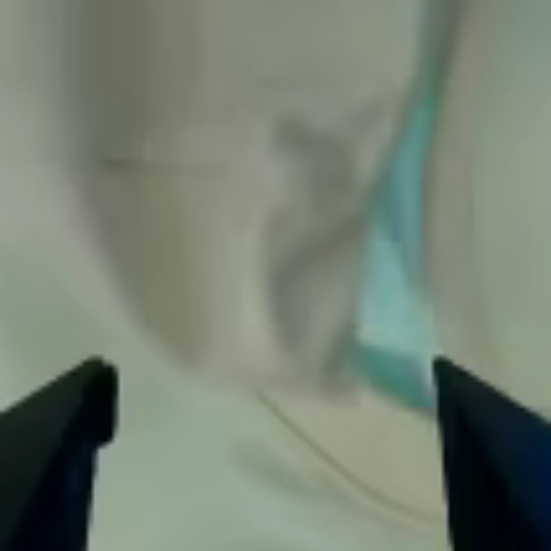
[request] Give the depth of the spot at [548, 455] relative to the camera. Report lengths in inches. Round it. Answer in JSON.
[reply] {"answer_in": 5}
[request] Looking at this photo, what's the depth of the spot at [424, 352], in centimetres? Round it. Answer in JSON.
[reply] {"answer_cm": 26}
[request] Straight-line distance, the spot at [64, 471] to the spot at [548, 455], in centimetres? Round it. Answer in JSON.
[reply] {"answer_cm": 6}
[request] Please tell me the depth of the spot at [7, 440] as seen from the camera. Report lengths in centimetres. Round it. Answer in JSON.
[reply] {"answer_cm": 13}
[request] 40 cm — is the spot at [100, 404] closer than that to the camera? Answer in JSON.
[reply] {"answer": true}
